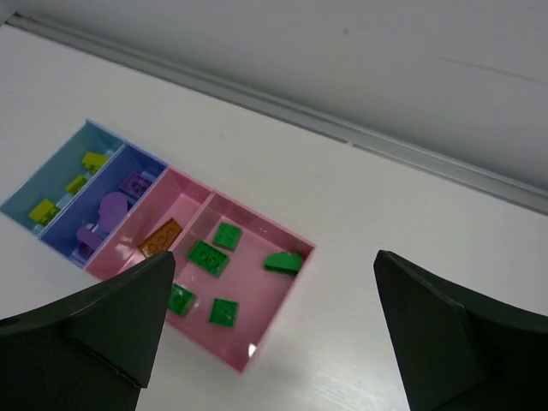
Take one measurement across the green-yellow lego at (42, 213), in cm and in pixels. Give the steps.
Physical size ≈ 3.3 cm
Edges: (35, 221), (53, 203)
Size in pixels = √((53 − 35)² + (221 − 203)²) = 25 px
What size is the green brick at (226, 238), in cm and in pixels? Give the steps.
Physical size ≈ 3.3 cm
Edges: (223, 248), (231, 225)
Size in pixels = √((231 − 223)² + (248 − 225)²) = 24 px
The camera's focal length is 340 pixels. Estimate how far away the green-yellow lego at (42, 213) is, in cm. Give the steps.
Distance = focal length × physical size ÷ size in pixels = 340 × 3.3 ÷ 25 = 44.9 cm
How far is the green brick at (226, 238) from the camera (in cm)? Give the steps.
Distance = focal length × physical size ÷ size in pixels = 340 × 3.3 ÷ 24 = 46.8 cm
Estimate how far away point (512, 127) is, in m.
0.481
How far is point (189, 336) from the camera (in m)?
0.419
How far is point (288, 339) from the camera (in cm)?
43.0
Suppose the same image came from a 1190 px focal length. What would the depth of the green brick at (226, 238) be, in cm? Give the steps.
Distance = focal length × physical size ÷ size in pixels = 1190 × 3.3 ÷ 24 = 163.6 cm
